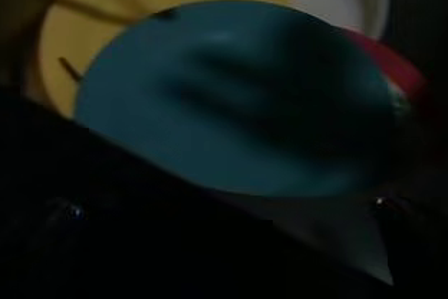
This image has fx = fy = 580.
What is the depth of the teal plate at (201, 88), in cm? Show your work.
Physical span ≈ 20.7 cm
Endpoints: (91, 66), (395, 127)
Span in the image = sqrt((395 - 91)^2 + (127 - 66)^2) = 310 px
Distance from the camera = focal length * physical span / span in the image = 580 * 20.7 / 310 = 38.7 cm
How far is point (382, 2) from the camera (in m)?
0.448
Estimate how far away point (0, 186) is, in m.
0.120
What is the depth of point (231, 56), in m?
0.423
